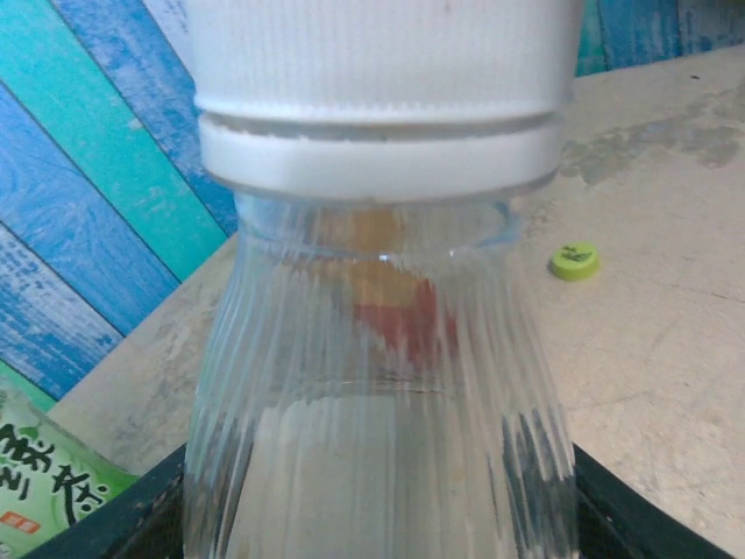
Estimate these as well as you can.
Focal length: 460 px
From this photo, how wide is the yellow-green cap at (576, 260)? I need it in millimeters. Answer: 32
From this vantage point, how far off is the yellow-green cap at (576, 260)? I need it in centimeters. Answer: 31.3
